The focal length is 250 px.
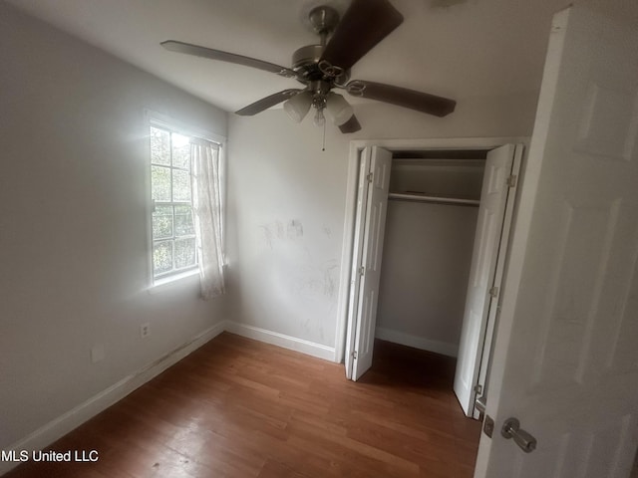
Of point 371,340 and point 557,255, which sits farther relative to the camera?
point 371,340

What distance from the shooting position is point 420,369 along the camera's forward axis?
242 centimetres

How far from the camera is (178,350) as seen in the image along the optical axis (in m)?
2.32

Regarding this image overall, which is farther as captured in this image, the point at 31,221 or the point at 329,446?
the point at 329,446

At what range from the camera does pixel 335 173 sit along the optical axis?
2256 millimetres

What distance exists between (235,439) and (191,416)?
0.39m

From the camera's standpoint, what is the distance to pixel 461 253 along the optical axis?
8.41ft

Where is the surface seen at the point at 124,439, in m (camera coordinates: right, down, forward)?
(-1.20, 1.24, 1.54)

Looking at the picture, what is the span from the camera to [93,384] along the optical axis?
168 cm

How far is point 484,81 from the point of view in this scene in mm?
1587

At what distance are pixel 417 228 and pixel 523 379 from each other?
217cm

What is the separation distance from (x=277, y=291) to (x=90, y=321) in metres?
1.45

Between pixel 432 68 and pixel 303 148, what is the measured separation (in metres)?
1.19

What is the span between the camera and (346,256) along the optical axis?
2295mm

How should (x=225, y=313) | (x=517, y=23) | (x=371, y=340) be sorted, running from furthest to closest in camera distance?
(x=225, y=313) > (x=371, y=340) > (x=517, y=23)

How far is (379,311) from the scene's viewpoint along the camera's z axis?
2.96m

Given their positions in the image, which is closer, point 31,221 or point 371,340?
point 31,221

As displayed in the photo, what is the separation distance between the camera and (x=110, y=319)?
1.74m

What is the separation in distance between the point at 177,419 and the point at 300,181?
2060 mm

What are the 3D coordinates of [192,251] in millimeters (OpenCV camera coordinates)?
(-1234, 122, 2451)

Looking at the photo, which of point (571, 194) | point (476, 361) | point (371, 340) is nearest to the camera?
point (571, 194)

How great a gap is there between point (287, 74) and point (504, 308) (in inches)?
48.6

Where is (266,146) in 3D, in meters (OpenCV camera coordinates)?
(-0.51, -0.90, 2.46)
